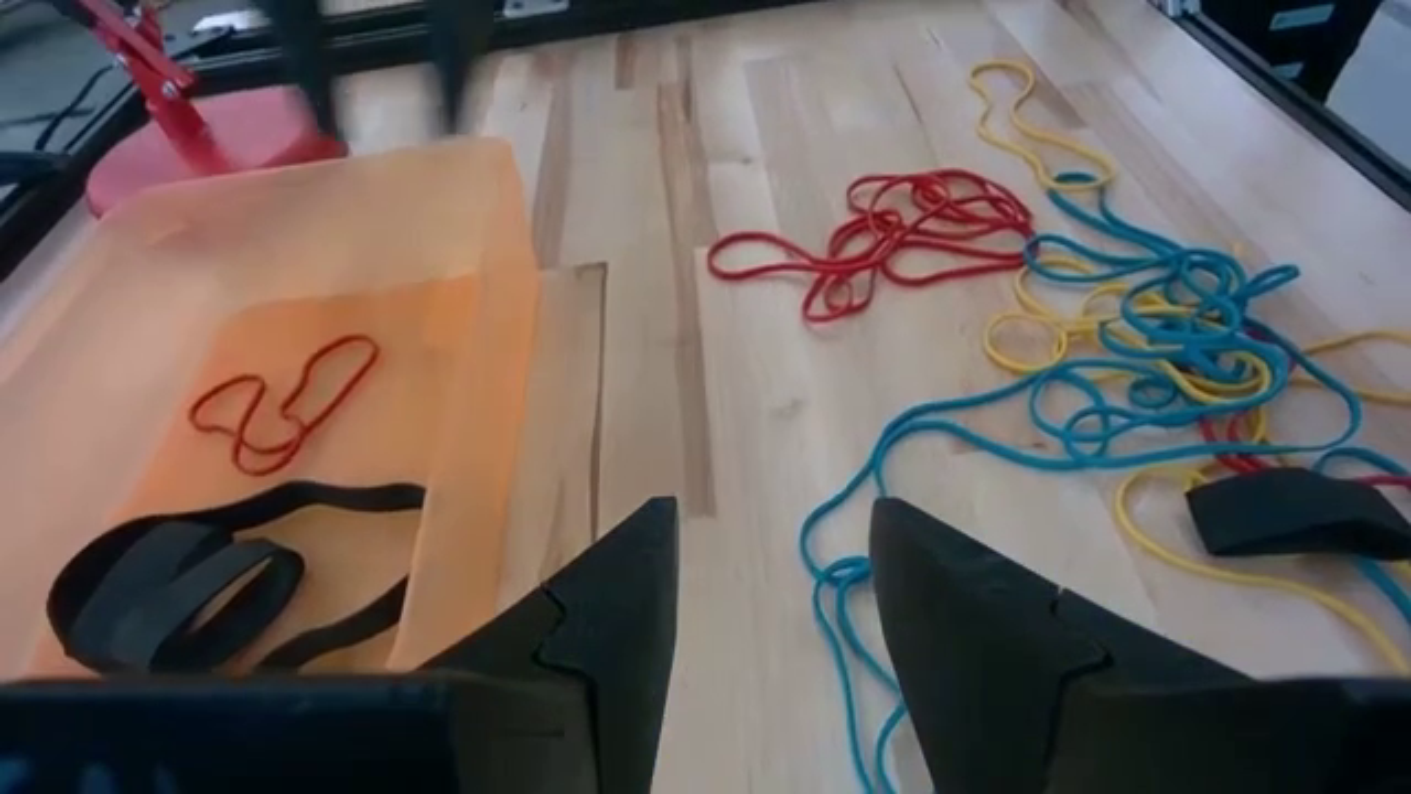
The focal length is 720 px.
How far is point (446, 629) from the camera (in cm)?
19.9
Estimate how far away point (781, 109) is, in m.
0.432
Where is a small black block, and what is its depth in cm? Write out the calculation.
Location: (1275, 510)
Edges: (1297, 552), (1300, 468)
Span in the image = √((1300 - 1297)² + (552 - 468)²) = 84 px
Actual span ≈ 2.5 cm
Depth = focal length × actual span / span in the image = 720 × 2.5 / 84 = 21.4 cm
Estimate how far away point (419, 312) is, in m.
0.344
